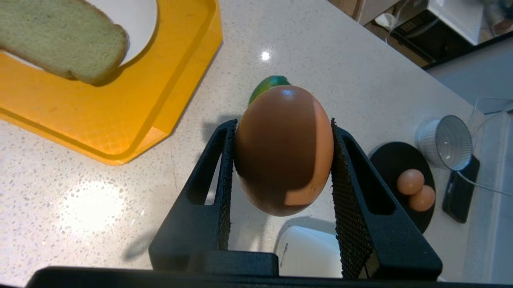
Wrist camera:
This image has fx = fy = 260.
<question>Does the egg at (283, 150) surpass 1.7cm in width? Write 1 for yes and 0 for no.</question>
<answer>1</answer>
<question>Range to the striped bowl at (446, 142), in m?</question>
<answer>0.549m.</answer>
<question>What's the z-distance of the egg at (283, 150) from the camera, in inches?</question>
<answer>3.7in.</answer>
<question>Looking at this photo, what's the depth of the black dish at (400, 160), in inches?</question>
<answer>20.6in.</answer>
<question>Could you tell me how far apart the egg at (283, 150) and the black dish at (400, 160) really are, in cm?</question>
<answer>51.3cm.</answer>
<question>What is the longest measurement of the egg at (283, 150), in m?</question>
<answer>0.056m.</answer>
